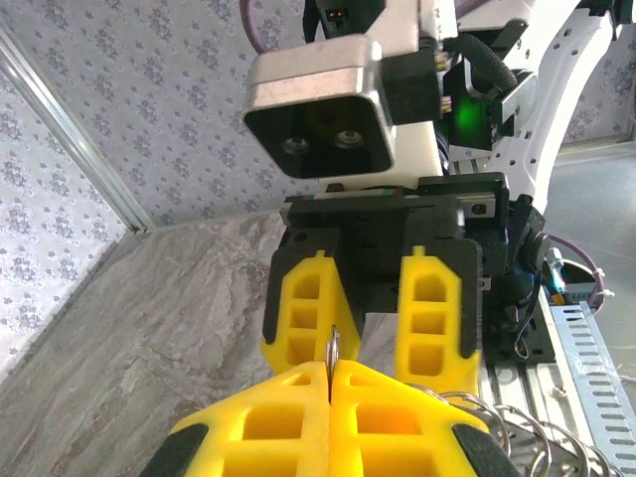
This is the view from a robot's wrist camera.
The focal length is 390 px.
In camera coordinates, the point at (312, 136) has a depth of 12 cm.
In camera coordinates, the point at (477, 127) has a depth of 24 cm.
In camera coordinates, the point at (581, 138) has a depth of 65 cm.
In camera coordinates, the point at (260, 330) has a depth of 56 cm.
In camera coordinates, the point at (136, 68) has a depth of 70 cm.
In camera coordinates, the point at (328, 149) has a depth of 12 cm.
